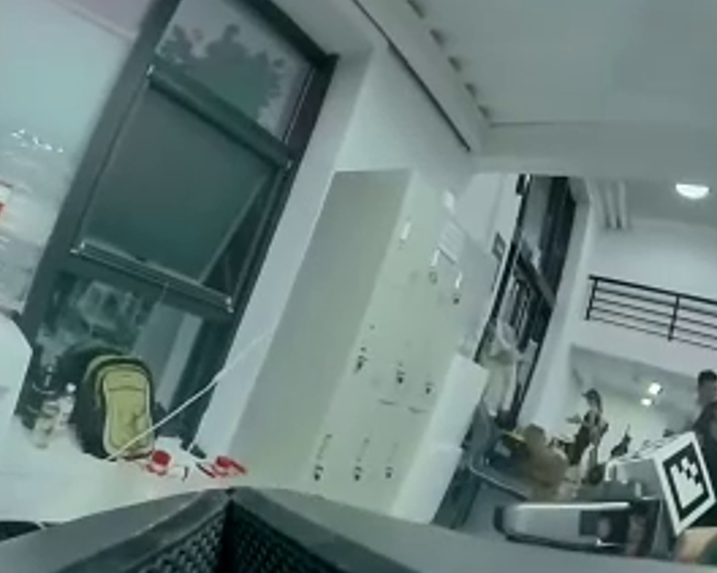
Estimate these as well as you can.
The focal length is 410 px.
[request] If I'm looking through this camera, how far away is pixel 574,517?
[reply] about 29 cm
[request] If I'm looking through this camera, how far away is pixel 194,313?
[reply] about 178 cm
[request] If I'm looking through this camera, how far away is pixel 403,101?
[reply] about 232 cm
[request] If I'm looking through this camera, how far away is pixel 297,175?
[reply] about 210 cm
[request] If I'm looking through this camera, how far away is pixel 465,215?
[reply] about 314 cm
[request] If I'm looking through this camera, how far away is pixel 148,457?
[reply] about 137 cm
